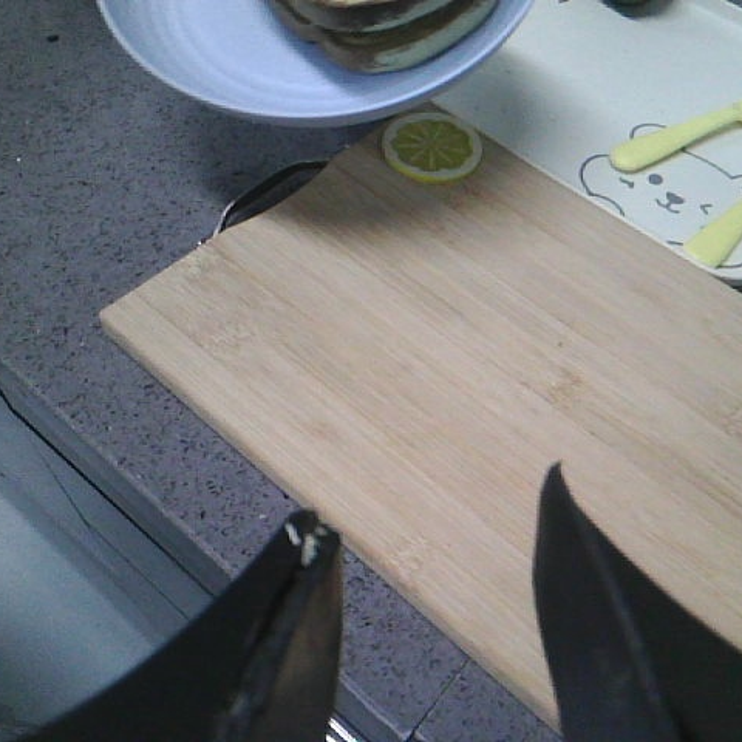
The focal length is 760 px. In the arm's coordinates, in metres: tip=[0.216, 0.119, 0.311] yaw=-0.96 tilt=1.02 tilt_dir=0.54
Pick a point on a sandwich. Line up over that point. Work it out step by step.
Sandwich: at (367, 34)
Where the gripper would land: below the image
Error right in the image ≈ -0.019 m
Error up in the image ≈ 0.311 m
Image right, in the arm's axes = (cos(yaw), sin(yaw)) = (cos(-0.96), sin(-0.96)) = (0.574, -0.819)
Image up, in the arm's axes = (-sin(yaw), cos(yaw)) = (0.819, 0.574)
Move = error right × image right + error up × image up = -0.019 × (0.574, -0.819) + 0.311 × (0.819, 0.574) = (0.244, 0.194) m
New position = tip + move = (0.216, 0.119) + (0.244, 0.194) = (0.460, 0.313) m
Length of the move = √(0.244² + 0.194²) = 0.312 m
Lined up to begin with (within 0.02 m)? 0.312 ≥ 0.02, so no
